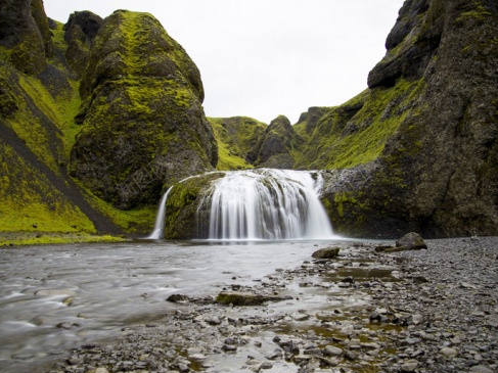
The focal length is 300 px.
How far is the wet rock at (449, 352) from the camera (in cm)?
382.6
